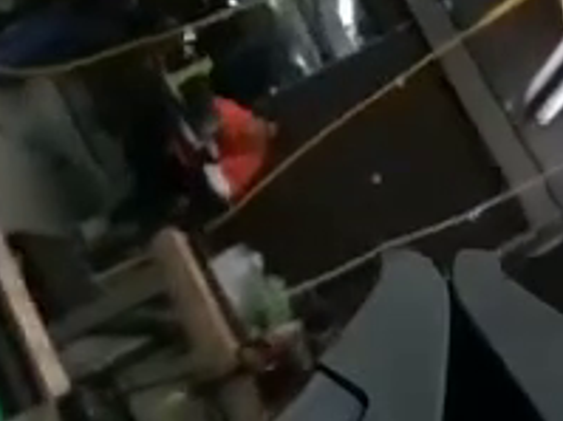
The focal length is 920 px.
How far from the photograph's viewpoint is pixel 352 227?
4164 mm

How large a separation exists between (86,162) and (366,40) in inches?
58.88

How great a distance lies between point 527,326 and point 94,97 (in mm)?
4225

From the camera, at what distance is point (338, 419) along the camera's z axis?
0.067 meters

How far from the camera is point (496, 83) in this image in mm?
4277

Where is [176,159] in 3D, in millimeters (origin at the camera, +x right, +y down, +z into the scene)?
(-438, -224, 3964)

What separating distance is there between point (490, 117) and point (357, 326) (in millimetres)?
4304

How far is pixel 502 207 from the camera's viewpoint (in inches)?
166.00

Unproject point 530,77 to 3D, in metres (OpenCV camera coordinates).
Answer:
(1.201, -0.640, 4.295)

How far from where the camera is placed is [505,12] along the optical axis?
431.8 cm

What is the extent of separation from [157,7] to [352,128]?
1.033 metres

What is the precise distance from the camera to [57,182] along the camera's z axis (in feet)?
14.566

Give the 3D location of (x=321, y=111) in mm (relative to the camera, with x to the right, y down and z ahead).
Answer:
(191, -462, 4218)

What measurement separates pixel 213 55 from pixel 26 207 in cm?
106.1

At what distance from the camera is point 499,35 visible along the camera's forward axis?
4.302 meters

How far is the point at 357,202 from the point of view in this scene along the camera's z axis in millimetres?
4178

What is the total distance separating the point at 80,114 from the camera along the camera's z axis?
13.915ft
